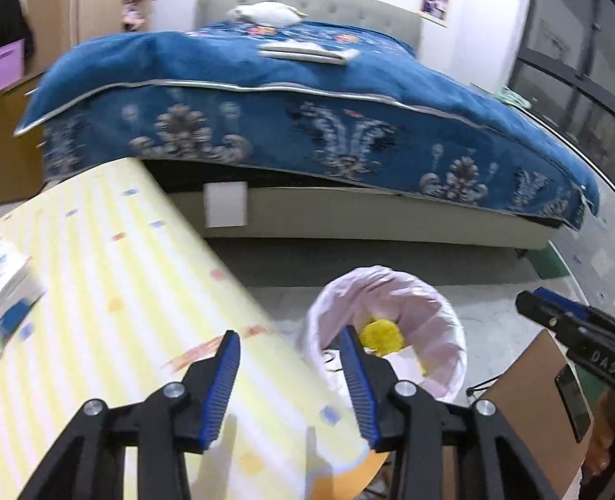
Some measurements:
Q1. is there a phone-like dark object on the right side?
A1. Yes, a dark phone-like object is on the brown surface at the right.

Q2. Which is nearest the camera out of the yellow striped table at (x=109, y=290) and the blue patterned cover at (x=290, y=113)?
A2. That's the yellow striped table.

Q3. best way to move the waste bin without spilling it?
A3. Grip it by the rim along with the liner, and keep it upright.

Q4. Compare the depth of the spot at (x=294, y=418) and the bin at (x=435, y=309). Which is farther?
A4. It's the bin at (x=435, y=309).

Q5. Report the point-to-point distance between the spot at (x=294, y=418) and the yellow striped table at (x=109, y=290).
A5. Around 176 millimetres, point to point.

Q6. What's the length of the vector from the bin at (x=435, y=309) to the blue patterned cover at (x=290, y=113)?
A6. Roughly 417 millimetres.

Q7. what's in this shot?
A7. A bedroom with a large bed in the background, a striped table in front, a lined bin on the floor, and black and blue gripper fingers at the bottom edge.

